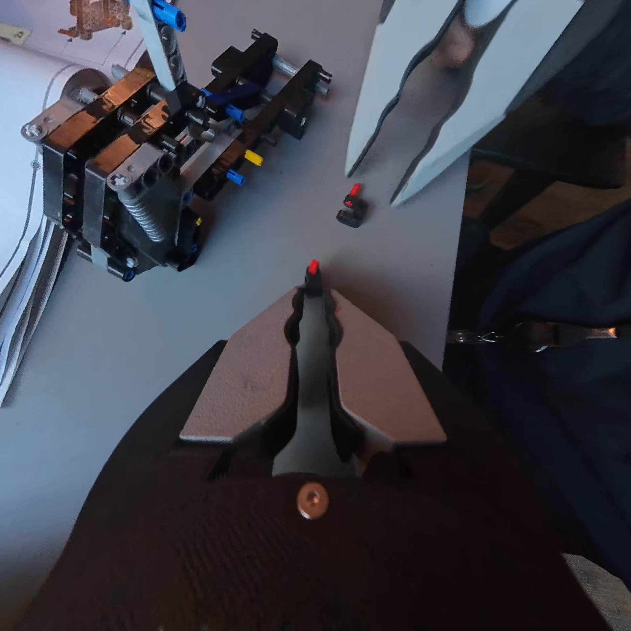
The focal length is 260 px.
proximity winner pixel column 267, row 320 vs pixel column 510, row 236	Pixel column 267, row 320.
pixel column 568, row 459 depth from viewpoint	193mm.
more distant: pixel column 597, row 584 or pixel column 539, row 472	Pixel column 597, row 584.
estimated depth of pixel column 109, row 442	130mm.
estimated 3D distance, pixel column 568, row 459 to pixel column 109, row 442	295mm.
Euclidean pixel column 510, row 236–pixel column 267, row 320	1309mm.
